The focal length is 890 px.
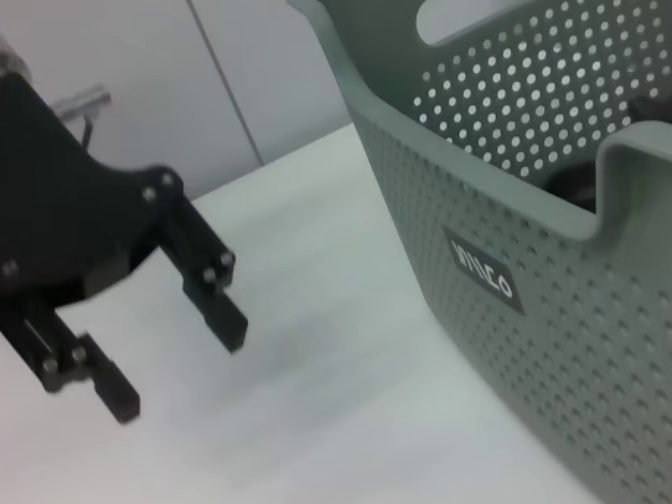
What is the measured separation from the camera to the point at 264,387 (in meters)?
0.500

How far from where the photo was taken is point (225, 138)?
2.503ft

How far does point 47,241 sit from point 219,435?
170 mm

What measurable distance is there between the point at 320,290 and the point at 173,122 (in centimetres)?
25.7

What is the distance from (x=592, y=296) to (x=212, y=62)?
1.743ft

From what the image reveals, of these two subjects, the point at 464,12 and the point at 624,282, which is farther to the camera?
the point at 464,12

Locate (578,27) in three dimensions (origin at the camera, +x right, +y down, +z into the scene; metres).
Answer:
(0.137, -0.127, 0.497)

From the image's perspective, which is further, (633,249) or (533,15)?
(533,15)

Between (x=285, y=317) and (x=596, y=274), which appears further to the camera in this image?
(x=285, y=317)

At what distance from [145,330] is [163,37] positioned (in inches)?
9.76

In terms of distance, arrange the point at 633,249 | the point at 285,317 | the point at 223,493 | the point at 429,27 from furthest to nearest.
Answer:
the point at 429,27
the point at 285,317
the point at 223,493
the point at 633,249

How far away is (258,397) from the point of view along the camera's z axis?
49.4cm

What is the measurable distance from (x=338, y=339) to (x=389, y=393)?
66mm

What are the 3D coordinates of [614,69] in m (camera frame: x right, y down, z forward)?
(0.163, -0.107, 0.514)

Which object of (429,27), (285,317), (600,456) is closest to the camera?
(600,456)

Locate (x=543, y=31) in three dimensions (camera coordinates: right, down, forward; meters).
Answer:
(0.116, -0.123, 0.491)

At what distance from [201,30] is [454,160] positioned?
472 mm

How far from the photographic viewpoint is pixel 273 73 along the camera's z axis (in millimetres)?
750

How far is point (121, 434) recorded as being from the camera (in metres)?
0.514

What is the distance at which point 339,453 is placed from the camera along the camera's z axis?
0.433 m

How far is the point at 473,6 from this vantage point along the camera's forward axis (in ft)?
2.520

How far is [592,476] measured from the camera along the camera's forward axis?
13.45 inches

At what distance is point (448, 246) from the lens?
0.363 m
